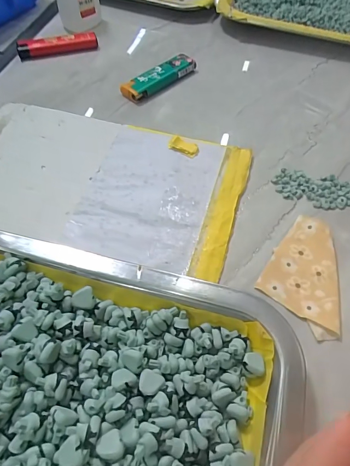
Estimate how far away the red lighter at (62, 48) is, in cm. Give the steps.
Endpoints: (17, 51), (97, 38)
Real size ≈ 8.3 cm
Apparent size = √((97 - 17)² + (51 - 38)²) = 81 px
Focal length ≈ 360 px
Depth = focal length · real size / apparent size = 360 · 8.3 / 81 = 36.9 cm
